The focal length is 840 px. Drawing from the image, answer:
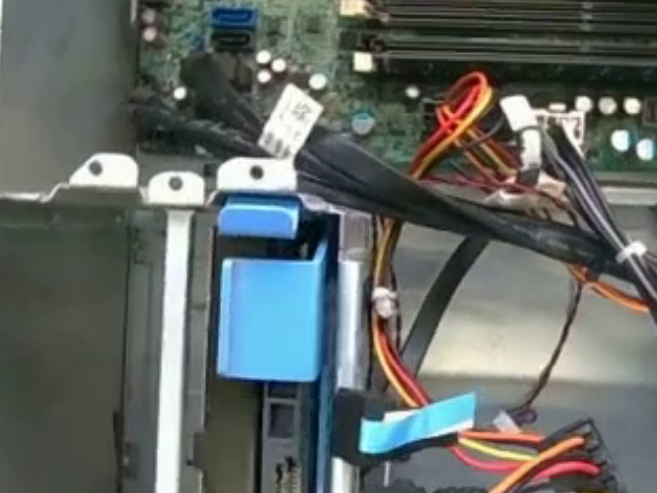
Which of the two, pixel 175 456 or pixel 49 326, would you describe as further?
pixel 49 326

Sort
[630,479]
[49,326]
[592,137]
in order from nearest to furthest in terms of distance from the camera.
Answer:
[49,326] < [592,137] < [630,479]

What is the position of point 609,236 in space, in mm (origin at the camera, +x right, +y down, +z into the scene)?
(87, -3, 254)

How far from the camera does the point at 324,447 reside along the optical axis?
0.626 feet

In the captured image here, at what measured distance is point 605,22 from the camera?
11.81 inches

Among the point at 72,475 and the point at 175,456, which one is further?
the point at 72,475

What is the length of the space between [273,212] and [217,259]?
1.9cm

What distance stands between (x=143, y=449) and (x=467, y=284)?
146mm

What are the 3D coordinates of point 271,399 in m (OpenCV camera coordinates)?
(-0.012, 0.034, 0.187)

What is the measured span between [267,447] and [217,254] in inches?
1.74

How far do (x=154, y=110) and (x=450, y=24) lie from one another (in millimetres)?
113

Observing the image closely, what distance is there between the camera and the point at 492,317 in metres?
0.332

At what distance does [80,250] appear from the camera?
11.40 inches

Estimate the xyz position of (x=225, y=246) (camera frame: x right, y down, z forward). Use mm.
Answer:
(-22, 0, 186)

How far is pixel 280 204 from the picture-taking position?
0.179 metres

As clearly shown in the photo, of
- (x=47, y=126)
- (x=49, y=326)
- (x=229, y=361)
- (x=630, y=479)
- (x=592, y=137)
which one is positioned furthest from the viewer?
(x=630, y=479)

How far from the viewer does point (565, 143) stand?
0.271 meters

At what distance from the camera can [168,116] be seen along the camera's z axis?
27.5 centimetres

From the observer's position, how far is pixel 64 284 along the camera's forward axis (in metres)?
0.279

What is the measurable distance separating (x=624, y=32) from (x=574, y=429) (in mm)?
167

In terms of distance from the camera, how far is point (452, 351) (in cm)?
33.4

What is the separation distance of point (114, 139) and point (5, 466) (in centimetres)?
12.0

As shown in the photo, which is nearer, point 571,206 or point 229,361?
point 229,361
